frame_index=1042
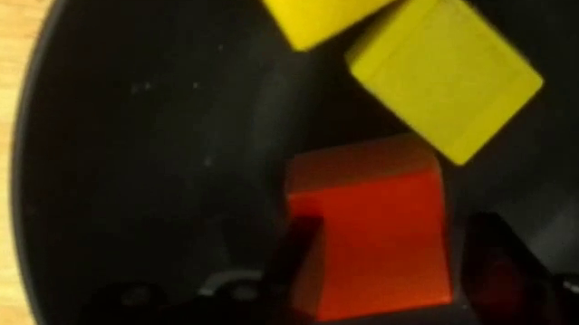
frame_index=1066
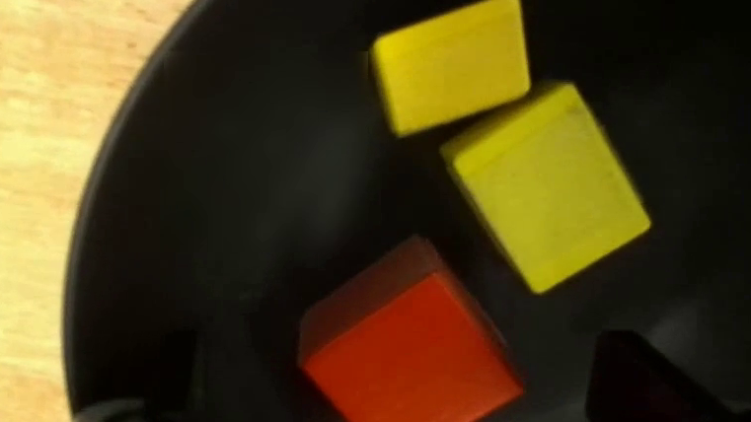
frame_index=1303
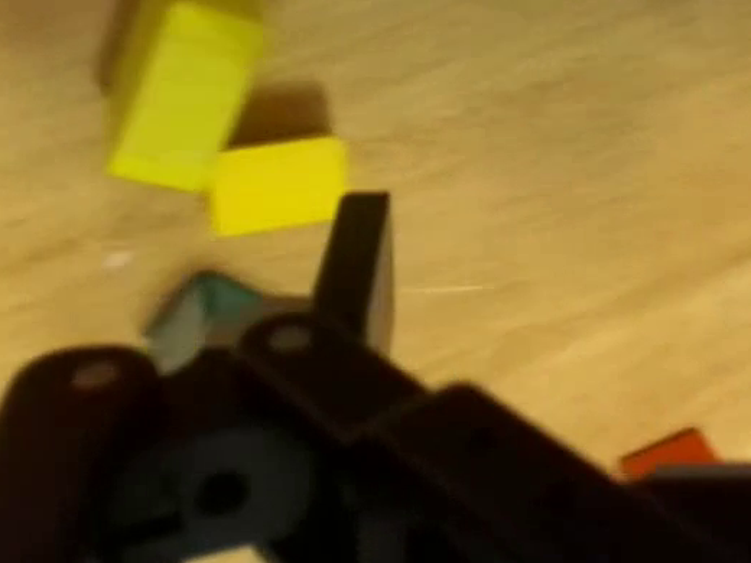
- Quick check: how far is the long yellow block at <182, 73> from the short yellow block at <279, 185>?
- 3.6 cm
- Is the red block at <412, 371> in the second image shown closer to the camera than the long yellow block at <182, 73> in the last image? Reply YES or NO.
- YES
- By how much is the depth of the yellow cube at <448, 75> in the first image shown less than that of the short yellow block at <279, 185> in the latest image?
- 7.9 cm
